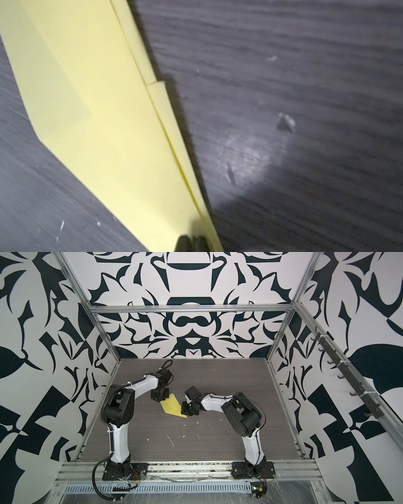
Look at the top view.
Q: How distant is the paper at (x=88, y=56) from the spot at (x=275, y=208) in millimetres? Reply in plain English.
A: Around 80 millimetres.
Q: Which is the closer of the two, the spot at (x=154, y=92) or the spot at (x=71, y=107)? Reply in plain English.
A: The nearer one is the spot at (x=154, y=92).
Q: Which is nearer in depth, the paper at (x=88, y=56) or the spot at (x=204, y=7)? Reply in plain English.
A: That would be the spot at (x=204, y=7).
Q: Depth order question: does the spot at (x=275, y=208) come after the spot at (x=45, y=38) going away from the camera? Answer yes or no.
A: No.
